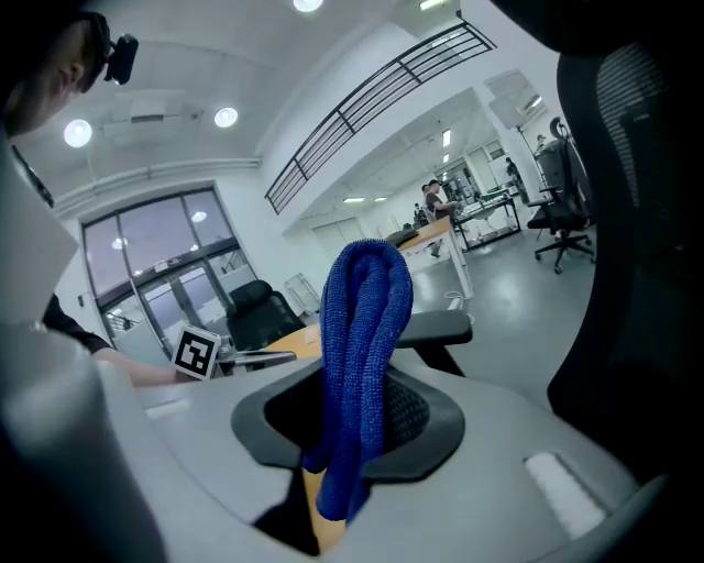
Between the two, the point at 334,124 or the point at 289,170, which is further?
the point at 289,170

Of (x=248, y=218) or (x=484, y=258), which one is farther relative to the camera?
(x=248, y=218)

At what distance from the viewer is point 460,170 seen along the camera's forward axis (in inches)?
184.81

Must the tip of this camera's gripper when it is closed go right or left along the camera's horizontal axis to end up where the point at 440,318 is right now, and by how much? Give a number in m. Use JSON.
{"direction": "right", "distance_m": 0.175}

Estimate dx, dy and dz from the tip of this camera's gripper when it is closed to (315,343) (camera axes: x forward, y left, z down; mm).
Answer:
(526, 144, 230)

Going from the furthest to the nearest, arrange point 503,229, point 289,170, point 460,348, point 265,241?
point 265,241 → point 289,170 → point 503,229 → point 460,348

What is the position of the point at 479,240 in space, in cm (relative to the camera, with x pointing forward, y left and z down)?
(249.4, -224.9, -59.9)

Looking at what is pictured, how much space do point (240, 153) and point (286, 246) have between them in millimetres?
3180

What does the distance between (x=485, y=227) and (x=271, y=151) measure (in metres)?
5.546

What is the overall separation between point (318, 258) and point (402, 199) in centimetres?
431.1

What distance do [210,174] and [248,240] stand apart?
7.164 ft

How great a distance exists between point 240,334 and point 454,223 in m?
3.112

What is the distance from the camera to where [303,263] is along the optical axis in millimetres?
4976

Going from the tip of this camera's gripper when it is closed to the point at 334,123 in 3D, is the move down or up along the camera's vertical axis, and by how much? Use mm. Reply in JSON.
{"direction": "up", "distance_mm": 3144}

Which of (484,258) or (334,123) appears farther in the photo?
(334,123)

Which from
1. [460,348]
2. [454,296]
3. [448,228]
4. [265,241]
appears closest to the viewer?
[460,348]

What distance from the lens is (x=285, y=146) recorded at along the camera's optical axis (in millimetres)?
3478

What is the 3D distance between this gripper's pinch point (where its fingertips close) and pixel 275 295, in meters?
1.295

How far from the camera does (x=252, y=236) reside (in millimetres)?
3958

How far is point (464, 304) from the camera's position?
4.718 feet

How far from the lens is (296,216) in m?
4.151

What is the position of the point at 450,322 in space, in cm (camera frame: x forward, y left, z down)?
(26.2, -17.3, 8.6)

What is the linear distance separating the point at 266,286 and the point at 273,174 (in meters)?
4.370

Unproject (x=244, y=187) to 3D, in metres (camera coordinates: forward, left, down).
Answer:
(3.977, 3.109, -2.503)

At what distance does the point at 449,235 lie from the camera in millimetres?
1353

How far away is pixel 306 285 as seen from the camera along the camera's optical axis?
4.723 meters

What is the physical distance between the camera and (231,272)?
3554 mm
